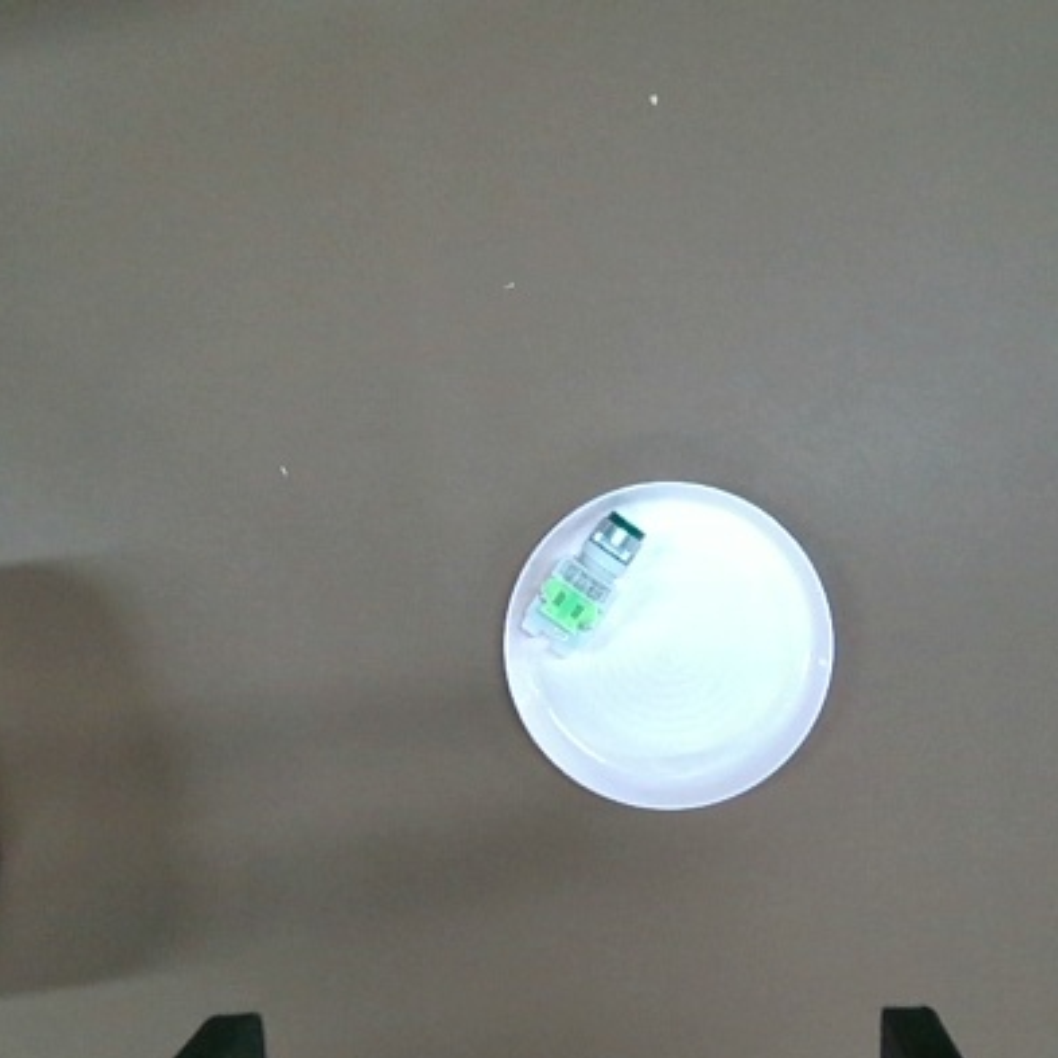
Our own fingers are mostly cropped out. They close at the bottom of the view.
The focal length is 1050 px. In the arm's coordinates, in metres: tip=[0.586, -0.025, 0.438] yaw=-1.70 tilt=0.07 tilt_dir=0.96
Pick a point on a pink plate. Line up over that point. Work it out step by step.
Pink plate: at (693, 712)
Spot straight below the gripper: (665, 689)
Error right in the image ≈ 0.016 m
Error up in the image ≈ -0.013 m
Image right, in the arm's axes = (cos(yaw), sin(yaw)) = (cos(-1.70), sin(-1.70)) = (-0.129, -0.992)
Image up, in the arm's axes = (-sin(yaw), cos(yaw)) = (0.992, -0.129)
Move = error right × image right + error up × image up = 0.016 × (-0.129, -0.992) + (-0.013) × (0.992, -0.129) = (-0.015, -0.014) m
Goal = tip + move = (0.586, -0.025) + (-0.015, -0.014) = (0.571, -0.039) m
Distance to move = √((-0.015)² + (-0.014)²) = 0.021 m
Lined up before the move (within 0.02 m)? 0.021 ≥ 0.02, so no
